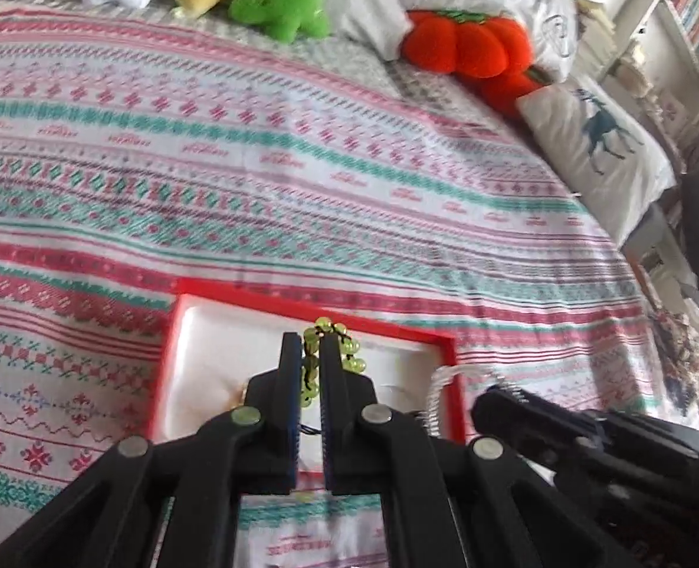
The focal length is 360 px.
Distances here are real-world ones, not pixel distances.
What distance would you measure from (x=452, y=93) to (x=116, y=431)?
0.765 metres

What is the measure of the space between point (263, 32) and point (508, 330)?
0.528 meters

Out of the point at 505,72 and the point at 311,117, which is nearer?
the point at 311,117

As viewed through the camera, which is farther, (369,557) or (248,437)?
(369,557)

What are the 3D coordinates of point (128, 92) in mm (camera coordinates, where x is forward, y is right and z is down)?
(256, -202, -177)

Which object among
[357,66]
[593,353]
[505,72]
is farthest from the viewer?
[505,72]

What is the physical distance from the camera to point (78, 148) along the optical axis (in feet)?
0.689

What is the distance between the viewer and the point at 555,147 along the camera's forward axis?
26.15 inches

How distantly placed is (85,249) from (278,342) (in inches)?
5.37

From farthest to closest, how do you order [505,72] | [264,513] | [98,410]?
[505,72] → [264,513] → [98,410]

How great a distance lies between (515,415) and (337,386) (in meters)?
0.074

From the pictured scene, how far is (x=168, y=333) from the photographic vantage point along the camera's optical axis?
6.14 inches

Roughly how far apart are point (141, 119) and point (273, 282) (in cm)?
19.6

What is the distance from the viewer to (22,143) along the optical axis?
0.606ft

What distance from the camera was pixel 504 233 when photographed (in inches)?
17.22

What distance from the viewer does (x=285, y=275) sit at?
0.254 metres

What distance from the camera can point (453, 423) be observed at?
21.4 centimetres

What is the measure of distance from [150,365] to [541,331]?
39.6 centimetres

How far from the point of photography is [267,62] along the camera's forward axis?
13.43 inches

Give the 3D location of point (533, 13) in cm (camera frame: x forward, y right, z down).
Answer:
(72.0, 55.9, -74.3)

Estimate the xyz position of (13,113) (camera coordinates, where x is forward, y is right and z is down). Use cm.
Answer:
(19.2, -29.9, -14.9)

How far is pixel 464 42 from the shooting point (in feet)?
2.005

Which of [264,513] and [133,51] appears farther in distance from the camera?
[133,51]
